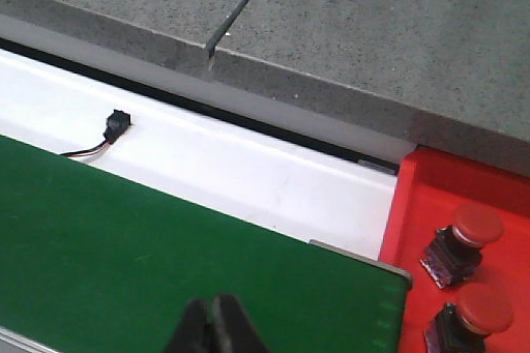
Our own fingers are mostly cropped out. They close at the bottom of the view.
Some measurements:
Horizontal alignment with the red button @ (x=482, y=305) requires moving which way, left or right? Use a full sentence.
To grasp the red button @ (x=482, y=305), the jaws have to slide right.
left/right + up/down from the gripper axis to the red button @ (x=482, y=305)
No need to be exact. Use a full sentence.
Aligning the claw with the red button @ (x=482, y=305) in gripper coordinates takes 0.18 meters to the right and 0.12 meters down.
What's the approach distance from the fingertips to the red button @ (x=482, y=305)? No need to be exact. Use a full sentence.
The forward offset of the red button @ (x=482, y=305) from the gripper's fingertips along the tool axis is 0.21 meters.
